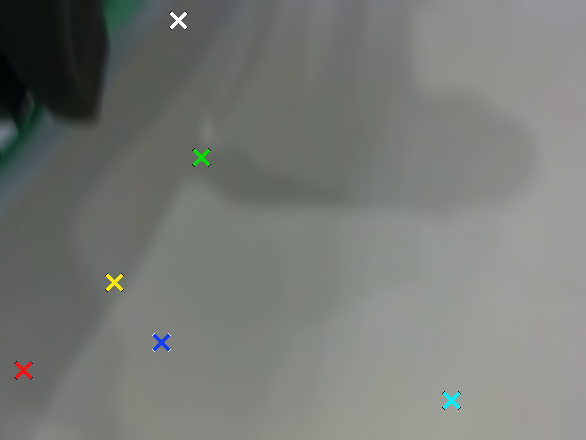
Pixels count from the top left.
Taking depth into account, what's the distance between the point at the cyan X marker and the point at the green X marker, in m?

Best guess: 0.112m.

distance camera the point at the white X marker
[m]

I'd say 0.203m.

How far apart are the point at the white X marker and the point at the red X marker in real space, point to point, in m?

My estimate is 0.133m.

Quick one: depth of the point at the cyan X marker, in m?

That's 0.200m.

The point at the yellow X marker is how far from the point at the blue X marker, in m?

About 0.026m.

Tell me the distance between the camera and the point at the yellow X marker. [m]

Approximately 0.209m.

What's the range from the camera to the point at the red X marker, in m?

It's roughly 0.220m from the lens.

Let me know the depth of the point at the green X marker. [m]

Maybe 0.202m.

